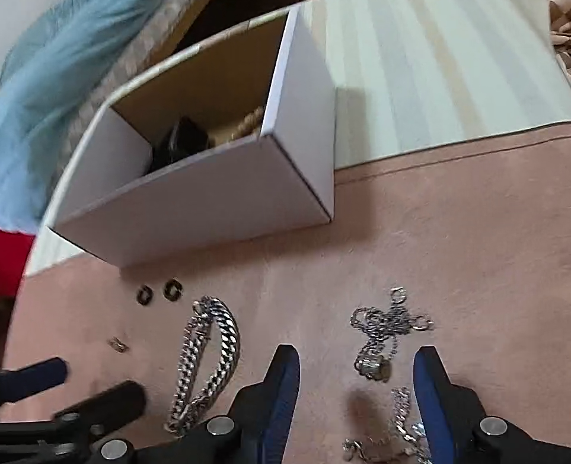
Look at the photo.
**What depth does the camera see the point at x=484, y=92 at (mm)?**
About 191 mm

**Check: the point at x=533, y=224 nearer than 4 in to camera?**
No

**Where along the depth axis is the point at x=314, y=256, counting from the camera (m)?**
About 0.189 m

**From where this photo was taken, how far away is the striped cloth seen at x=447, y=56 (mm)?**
About 220 mm

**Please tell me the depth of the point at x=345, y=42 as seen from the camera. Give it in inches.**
About 11.0 in

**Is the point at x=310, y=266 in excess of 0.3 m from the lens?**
No

